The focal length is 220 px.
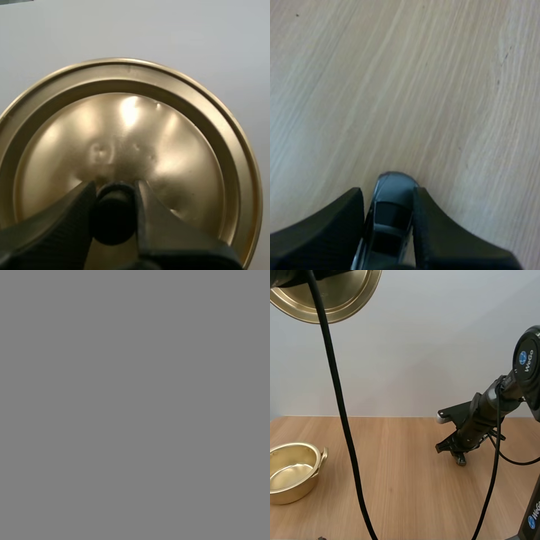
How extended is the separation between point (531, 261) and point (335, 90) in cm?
16.7

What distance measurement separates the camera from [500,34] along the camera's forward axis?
159 millimetres

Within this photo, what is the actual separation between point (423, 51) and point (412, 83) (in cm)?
2.5

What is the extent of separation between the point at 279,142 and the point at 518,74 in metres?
0.17

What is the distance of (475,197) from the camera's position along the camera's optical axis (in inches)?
5.40

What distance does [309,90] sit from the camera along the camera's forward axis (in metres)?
0.14

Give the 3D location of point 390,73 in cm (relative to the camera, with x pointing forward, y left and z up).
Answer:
(14.9, 1.0, 4.2)

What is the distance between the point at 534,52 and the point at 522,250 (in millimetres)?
139

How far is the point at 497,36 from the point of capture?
0.522ft

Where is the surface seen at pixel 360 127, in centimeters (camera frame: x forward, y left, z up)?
(14.1, 2.8, 0.5)

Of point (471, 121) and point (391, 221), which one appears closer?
point (391, 221)

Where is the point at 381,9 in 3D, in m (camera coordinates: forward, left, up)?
(0.157, 0.017, 0.090)

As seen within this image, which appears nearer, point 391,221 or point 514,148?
point 391,221

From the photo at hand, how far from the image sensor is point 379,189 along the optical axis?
117 millimetres

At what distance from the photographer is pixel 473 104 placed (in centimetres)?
14.8

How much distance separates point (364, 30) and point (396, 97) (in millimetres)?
54

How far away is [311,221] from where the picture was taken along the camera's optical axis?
0.08 metres

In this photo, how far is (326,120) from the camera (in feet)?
0.46

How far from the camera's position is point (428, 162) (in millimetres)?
139

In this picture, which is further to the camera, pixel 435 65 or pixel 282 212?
pixel 435 65

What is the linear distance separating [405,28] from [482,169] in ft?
0.37
